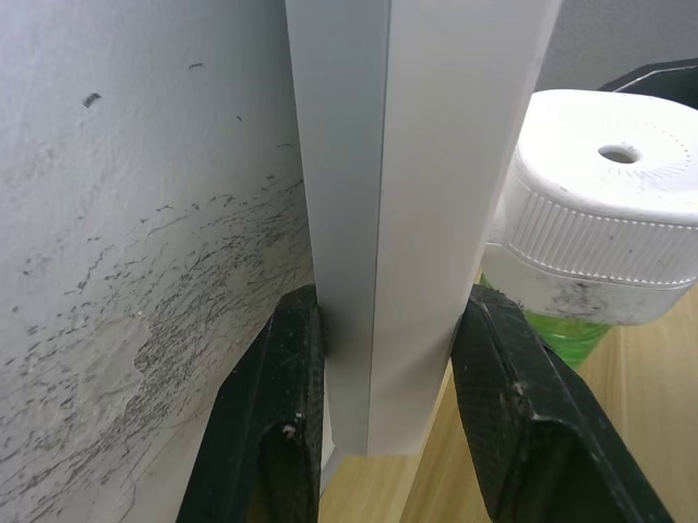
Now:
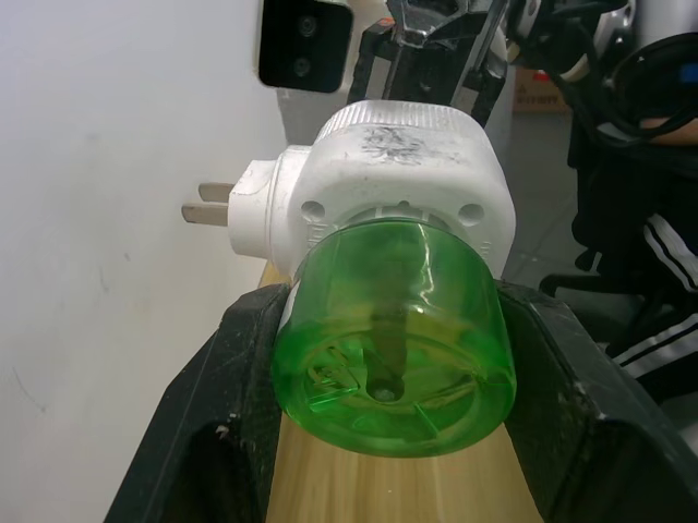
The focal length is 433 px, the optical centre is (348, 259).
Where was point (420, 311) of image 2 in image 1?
moved
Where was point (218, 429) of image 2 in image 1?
on the gripper
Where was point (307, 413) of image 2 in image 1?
moved
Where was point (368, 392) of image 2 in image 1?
moved
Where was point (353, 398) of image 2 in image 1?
moved
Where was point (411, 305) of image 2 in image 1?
moved
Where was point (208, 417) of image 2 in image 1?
on the gripper
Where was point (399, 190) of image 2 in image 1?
moved
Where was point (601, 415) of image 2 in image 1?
on the gripper
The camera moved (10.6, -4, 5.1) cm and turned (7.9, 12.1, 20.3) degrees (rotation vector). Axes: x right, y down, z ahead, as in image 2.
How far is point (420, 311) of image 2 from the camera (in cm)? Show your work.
Same point in image 1: it moved, so can't triangulate
Estimated depth ≈ 6.6 cm
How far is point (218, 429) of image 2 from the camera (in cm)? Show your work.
Same point in image 1: it moves with the camera, so can't triangulate
Estimated depth ≈ 5.8 cm
